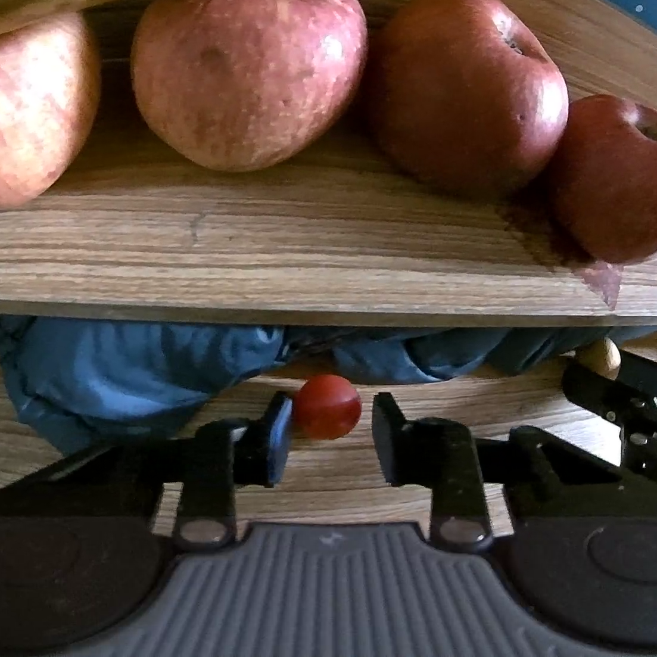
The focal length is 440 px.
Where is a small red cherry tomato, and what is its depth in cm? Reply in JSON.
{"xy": [327, 405], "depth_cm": 14.4}
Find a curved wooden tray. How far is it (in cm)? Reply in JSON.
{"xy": [327, 236], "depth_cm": 12.9}
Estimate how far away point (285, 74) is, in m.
0.092
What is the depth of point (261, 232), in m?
0.124
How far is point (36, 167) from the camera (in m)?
0.092
